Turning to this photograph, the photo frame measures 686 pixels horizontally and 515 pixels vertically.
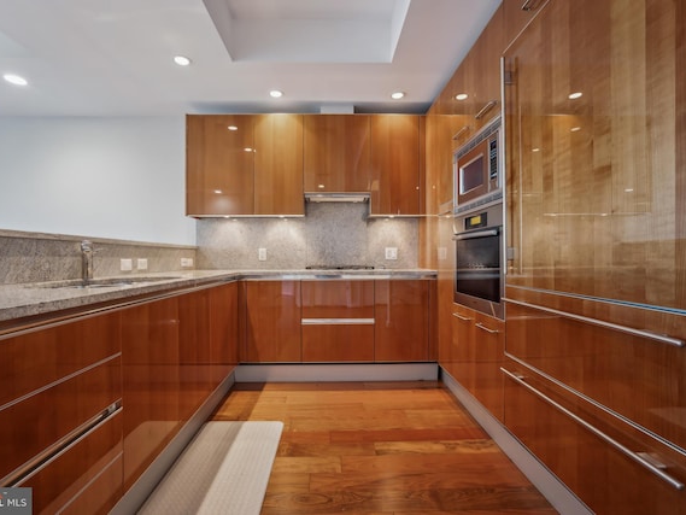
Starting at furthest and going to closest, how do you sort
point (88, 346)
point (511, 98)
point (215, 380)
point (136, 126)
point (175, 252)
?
point (136, 126), point (175, 252), point (215, 380), point (511, 98), point (88, 346)

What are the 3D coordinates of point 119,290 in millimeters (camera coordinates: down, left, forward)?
(112, 765, 1016)

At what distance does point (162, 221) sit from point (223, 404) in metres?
2.05

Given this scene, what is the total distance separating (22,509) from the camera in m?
0.68

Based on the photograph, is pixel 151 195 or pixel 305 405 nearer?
pixel 305 405

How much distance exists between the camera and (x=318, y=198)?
9.46ft

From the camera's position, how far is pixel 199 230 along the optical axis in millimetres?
3075

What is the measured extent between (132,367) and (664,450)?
5.41 feet

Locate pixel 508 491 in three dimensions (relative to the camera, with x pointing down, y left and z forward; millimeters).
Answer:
(1052, -738, 1392)

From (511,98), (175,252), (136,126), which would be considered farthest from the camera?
(136,126)

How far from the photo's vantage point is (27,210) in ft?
10.2

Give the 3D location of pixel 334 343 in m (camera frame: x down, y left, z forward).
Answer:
(0.71, 0.08, 2.53)

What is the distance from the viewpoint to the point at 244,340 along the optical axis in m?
2.48

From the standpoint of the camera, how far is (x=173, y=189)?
125 inches

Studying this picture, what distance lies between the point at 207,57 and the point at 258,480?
259 cm

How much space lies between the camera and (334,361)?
8.27 ft

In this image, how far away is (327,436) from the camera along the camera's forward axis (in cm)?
178

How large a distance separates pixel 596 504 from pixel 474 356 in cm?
89

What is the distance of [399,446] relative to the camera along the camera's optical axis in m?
1.70

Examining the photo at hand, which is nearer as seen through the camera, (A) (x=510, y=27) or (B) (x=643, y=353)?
(B) (x=643, y=353)

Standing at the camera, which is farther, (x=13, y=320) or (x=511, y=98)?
(x=511, y=98)

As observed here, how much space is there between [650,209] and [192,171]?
297 cm

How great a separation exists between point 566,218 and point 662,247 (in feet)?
1.15
